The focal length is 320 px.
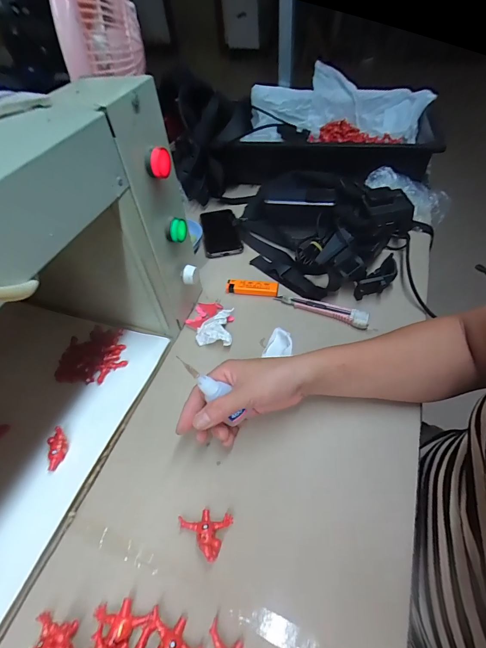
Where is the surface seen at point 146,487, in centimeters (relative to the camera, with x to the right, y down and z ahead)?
(-10.0, 16.9, 33.2)

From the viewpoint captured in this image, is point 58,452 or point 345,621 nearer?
point 345,621

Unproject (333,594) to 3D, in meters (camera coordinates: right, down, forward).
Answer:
(0.078, 0.231, 0.276)

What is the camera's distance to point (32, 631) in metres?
0.267

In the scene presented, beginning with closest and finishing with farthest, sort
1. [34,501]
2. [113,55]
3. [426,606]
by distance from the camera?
[426,606] → [34,501] → [113,55]

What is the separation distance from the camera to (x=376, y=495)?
31.9 cm

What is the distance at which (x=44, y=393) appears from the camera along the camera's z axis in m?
0.389

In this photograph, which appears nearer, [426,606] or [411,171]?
[426,606]

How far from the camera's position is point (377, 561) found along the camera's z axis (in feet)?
0.943

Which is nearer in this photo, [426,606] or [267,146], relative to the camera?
[426,606]

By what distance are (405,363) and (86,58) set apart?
2.537 ft

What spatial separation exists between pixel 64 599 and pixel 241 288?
39.8 cm

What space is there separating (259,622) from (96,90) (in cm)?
48.1

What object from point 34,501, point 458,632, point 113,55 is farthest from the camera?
point 113,55

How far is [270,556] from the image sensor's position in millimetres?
293

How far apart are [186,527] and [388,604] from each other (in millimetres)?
183

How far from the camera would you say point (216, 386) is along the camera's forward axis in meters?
0.326

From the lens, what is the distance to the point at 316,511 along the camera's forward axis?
31.6 centimetres

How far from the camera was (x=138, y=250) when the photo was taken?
13.63 inches

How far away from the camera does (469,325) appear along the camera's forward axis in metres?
0.348

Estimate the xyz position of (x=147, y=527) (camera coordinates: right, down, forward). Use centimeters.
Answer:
(-9.1, 19.4, 30.8)

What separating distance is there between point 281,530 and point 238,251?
0.417m

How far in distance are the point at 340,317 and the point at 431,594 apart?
0.300 meters
